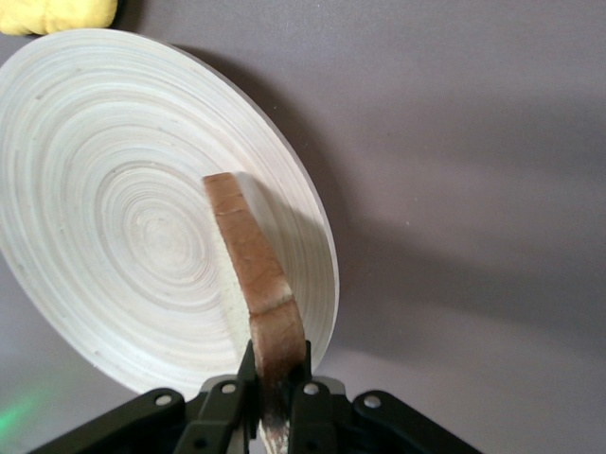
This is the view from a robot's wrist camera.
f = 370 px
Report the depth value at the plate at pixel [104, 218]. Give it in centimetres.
I'd estimate 25.2 cm.
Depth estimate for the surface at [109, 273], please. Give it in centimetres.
Looks like 27.5 cm.
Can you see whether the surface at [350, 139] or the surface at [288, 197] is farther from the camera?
the surface at [350, 139]
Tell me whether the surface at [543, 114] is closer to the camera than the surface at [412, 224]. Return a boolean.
True
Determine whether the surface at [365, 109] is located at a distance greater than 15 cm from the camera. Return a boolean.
True
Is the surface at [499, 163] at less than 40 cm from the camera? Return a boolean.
True
